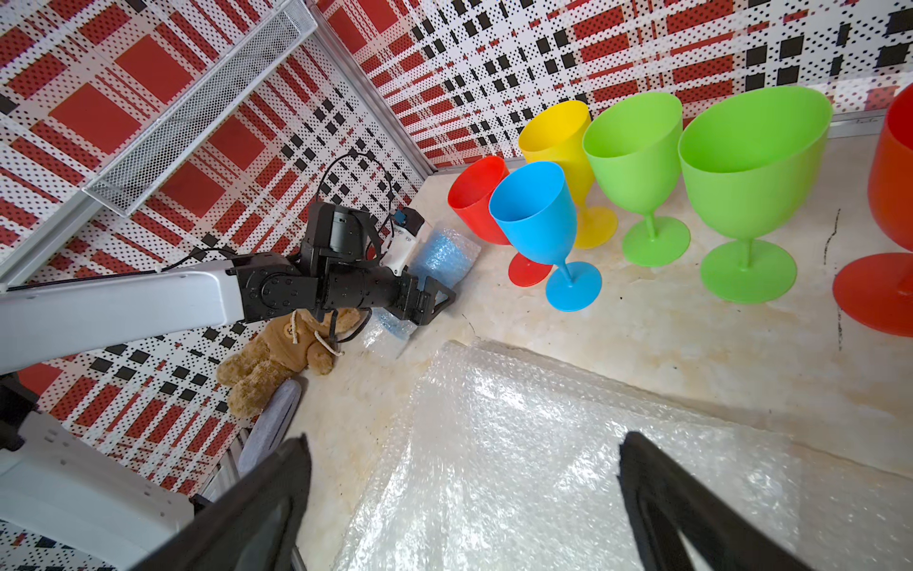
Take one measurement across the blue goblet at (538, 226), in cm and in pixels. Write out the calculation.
Physical size ≈ 18.6 cm
Edges: (518, 169), (569, 311)
Size in pixels = √((569 - 518)² + (311 - 169)²) = 151 px
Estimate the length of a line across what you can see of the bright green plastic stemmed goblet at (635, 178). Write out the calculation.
Physical size ≈ 18.4 cm
Edges: (630, 97), (641, 265)
Size in pixels = √((641 - 630)² + (265 - 97)²) = 168 px
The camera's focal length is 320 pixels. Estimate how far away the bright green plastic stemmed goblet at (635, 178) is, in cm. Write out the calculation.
Distance from the camera = focal length · physical size / size in pixels = 320 · 18.4 / 168 = 35.0 cm
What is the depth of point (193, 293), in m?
0.315
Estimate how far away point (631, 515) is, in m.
0.090
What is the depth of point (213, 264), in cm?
33.5
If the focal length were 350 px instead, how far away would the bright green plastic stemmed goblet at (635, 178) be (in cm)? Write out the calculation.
Distance from the camera = focal length · physical size / size in pixels = 350 · 18.4 / 168 = 38.3 cm
